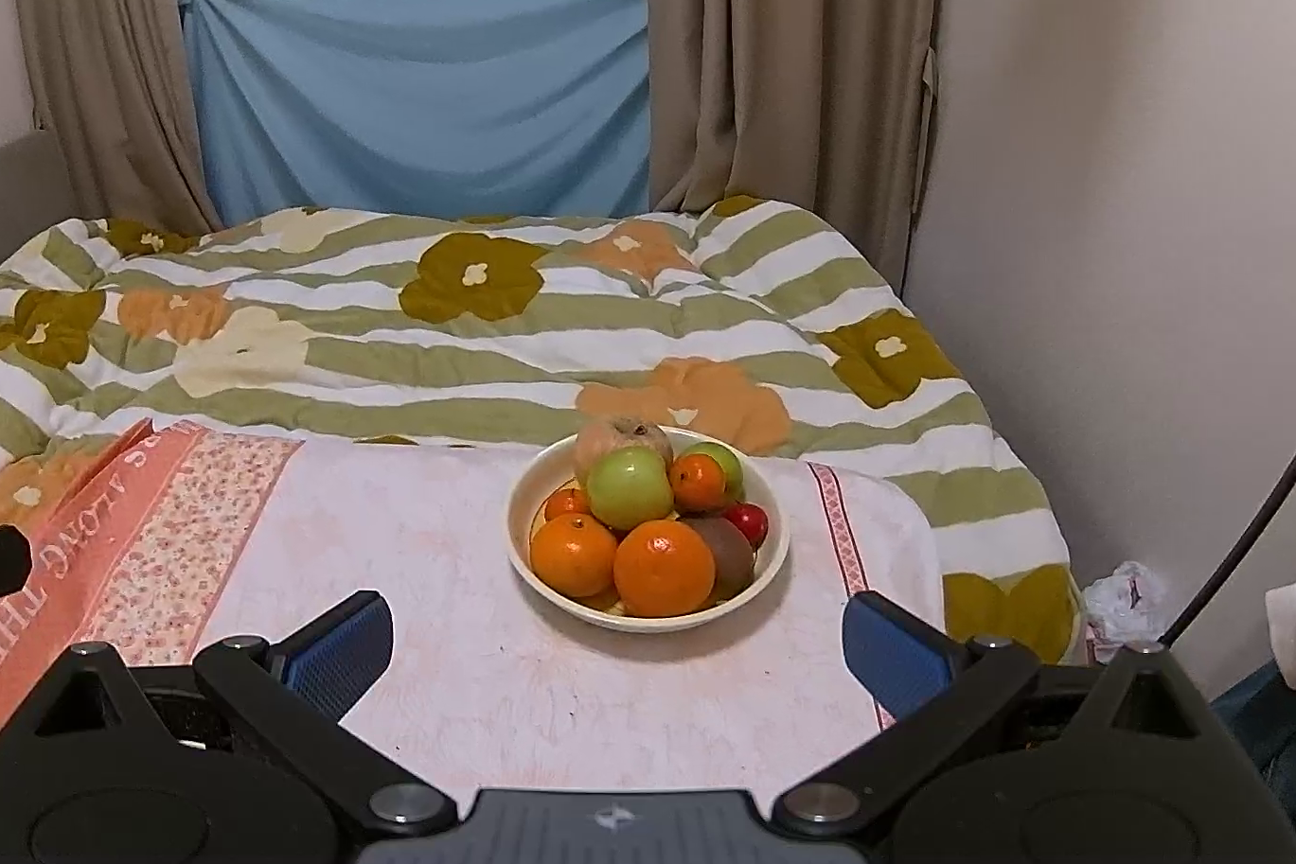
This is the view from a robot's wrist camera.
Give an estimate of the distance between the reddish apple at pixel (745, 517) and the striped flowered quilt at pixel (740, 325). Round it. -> 61cm
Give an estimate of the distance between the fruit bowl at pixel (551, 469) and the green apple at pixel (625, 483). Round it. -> 11cm
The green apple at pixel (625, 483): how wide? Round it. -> 5cm
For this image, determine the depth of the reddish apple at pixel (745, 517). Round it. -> 48cm
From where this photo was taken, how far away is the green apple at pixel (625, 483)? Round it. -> 44cm
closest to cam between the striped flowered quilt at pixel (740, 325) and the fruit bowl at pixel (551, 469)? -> the fruit bowl
